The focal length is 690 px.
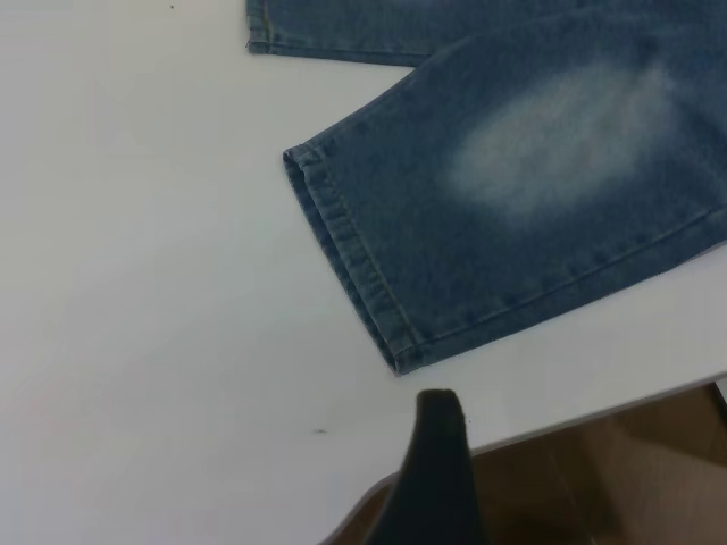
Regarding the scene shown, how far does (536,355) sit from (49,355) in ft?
0.960

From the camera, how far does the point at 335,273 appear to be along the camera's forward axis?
1.454 feet

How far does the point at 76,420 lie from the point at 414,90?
308 millimetres

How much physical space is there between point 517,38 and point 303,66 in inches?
6.14

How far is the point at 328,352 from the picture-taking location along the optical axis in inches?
16.40

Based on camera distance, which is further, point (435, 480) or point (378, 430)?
point (378, 430)

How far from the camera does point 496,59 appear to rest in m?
0.492

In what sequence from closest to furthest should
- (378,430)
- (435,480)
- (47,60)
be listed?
(435,480), (378,430), (47,60)

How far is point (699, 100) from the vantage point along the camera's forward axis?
45.9 cm

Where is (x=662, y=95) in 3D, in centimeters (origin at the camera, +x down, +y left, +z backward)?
(-12.2, -19.3, -46.5)

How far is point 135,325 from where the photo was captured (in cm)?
43.5

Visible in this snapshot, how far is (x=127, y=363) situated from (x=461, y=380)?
20.0cm

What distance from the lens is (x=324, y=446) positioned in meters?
0.387

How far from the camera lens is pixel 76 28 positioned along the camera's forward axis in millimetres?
556

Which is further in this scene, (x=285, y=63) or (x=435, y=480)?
(x=285, y=63)

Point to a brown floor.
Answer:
(613, 489)

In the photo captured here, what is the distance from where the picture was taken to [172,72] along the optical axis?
52.8 cm

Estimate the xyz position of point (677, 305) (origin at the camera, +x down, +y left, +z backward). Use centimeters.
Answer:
(1.5, -18.0, -41.4)
